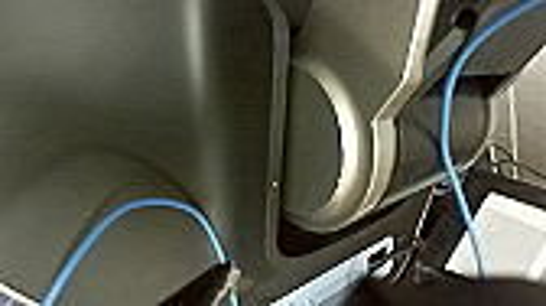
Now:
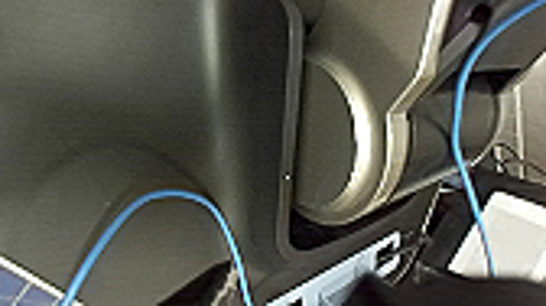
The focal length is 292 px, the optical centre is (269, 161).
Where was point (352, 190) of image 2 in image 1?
[339, 197]
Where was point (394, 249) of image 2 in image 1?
[388, 252]
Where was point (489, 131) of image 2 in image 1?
[479, 136]
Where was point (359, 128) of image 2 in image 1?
[345, 135]
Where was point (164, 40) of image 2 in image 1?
[147, 45]
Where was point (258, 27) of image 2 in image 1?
[243, 32]
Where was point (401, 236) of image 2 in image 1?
[394, 239]
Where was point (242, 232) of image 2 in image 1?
[229, 239]
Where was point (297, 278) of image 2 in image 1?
[288, 284]
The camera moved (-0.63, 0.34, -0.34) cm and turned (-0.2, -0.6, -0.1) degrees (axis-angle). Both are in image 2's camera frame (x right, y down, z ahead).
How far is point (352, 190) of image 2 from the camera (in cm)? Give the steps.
Same point in image 1: (339, 197)
Lens distortion: small
With the camera's turn undone = (339, 197) rotated by (0.2, 0.6, 0.1) degrees = (342, 196)
Parallax in x = 342 − 352 = -10 px
Pixels from centre = 342 − 269 = 73 px
Depth = (focal length × move right − pixels from centre × move ahead) / parallax = (292 × (-0.63) − 73 × (-0.34)) / (-10) = (-183.96 − (-24.82)) / (-10) = -159.14 / (-10) = 15.9 cm
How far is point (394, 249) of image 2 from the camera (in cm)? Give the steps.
Same point in image 1: (388, 252)
Lens distortion: small
With the camera's turn undone = (388, 252) rotated by (0.2, 0.6, 0.1) degrees = (391, 251)
Parallax in x = 391 − 394 = -3 px, too small to triangulate
Depth ≈ 37.1 cm
